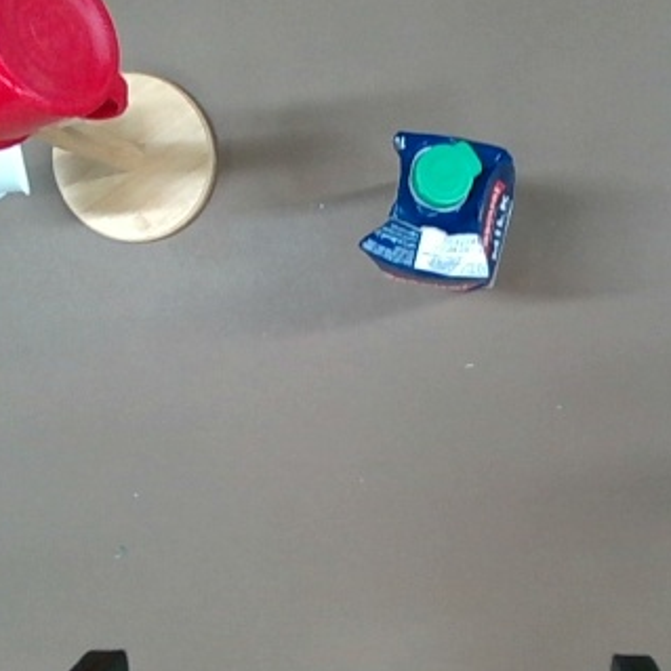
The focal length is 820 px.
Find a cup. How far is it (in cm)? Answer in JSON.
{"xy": [1, 49], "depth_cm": 32.0}
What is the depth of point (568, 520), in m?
0.630
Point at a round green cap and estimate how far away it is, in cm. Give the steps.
Pixel: (444, 171)
Opposite edges: (425, 206), (460, 141)
Apparent span = √((460 − 425)² + (206 − 141)²) = 74 px
Actual span ≈ 3.8 cm
Distance = focal length × actual span ÷ apparent span = 820 × 3.8 ÷ 74 = 42.1 cm
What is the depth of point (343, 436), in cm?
63.4
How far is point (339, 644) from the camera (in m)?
0.656
